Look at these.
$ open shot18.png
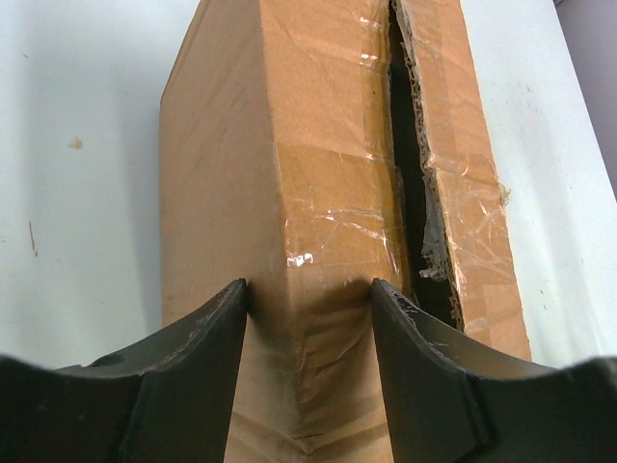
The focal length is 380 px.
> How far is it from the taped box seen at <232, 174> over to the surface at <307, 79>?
About 5.0 cm
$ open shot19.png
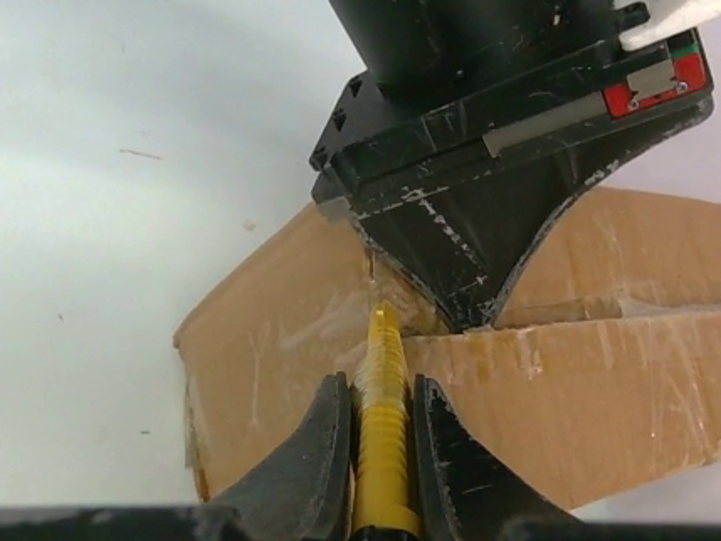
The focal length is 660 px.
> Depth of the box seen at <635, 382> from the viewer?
About 25.0 cm
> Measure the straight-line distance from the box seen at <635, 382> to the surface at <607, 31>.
About 15.3 cm
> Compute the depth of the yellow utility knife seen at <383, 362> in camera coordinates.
About 14.1 cm
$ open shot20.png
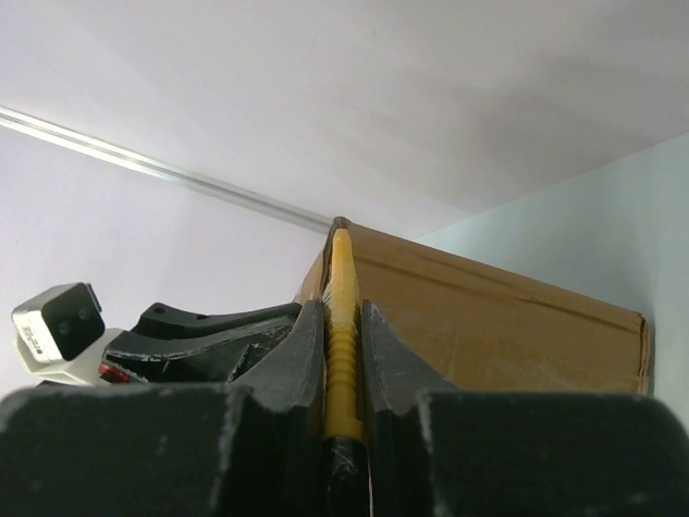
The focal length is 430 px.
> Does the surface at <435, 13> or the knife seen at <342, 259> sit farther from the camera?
The surface at <435, 13>
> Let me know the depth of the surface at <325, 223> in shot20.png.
About 87.4 cm
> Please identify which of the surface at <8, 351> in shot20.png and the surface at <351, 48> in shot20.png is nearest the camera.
The surface at <351, 48> in shot20.png
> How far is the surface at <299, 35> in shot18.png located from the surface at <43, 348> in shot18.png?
About 26.5 cm
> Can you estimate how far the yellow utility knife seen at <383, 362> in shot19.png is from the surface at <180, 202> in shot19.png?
About 32.3 cm
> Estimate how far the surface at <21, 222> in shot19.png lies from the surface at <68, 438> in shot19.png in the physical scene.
About 12.4 cm
